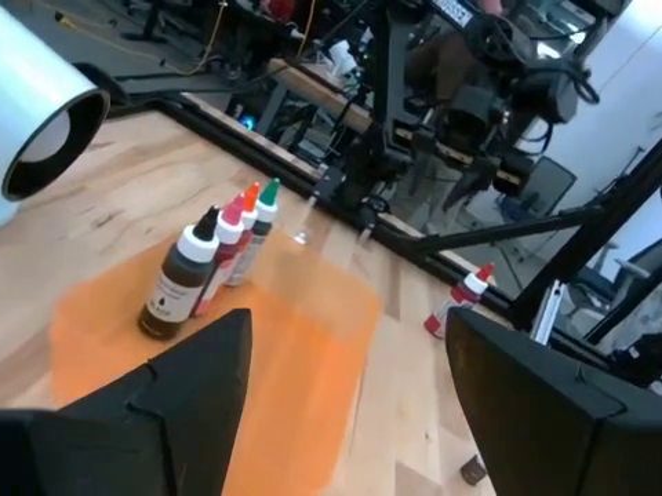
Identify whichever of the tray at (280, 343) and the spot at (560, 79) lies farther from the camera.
spot at (560, 79)

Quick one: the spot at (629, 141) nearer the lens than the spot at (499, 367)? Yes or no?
no

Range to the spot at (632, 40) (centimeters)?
359.0

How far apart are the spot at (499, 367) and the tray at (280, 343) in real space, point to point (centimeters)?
37.6

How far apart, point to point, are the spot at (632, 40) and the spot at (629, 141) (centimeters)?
77.6

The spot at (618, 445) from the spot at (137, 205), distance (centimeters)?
52.0

